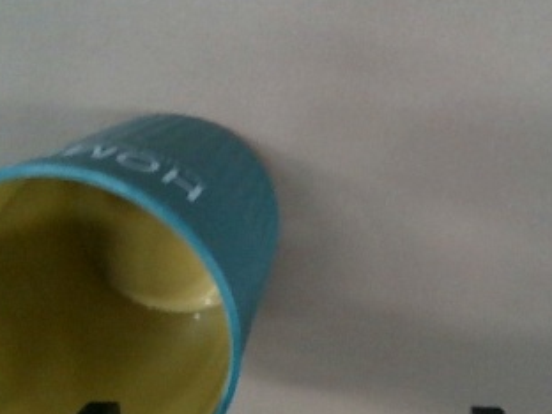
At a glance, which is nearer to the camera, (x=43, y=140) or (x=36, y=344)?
(x=36, y=344)

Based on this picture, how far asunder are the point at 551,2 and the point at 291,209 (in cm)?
11.3

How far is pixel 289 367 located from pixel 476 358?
0.07 m

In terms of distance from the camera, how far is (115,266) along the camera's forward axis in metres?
0.26

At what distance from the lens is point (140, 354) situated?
23.7 cm

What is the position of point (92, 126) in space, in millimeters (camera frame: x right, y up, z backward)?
(-64, 29, -248)

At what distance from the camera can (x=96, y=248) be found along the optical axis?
0.26 metres

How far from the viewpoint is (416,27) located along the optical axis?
8.76 inches

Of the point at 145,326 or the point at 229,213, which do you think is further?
the point at 145,326

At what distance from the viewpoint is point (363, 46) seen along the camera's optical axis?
227 mm

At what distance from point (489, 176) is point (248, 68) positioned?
91mm

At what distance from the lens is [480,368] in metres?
0.25

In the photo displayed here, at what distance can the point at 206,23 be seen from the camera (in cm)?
23.2

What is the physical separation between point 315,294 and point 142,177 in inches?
4.29

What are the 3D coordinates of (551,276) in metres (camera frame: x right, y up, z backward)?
(0.099, -0.025, -0.240)

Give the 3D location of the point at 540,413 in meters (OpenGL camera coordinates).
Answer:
(0.101, -0.079, -0.255)

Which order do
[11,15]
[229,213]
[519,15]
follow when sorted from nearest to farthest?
[229,213] < [519,15] < [11,15]

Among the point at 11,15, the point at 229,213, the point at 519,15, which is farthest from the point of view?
the point at 11,15

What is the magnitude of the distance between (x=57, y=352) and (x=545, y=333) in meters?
0.17

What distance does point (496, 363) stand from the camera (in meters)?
0.25

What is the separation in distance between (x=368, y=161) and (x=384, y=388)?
0.290ft

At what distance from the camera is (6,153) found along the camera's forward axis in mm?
256

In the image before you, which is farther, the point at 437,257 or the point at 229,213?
the point at 437,257
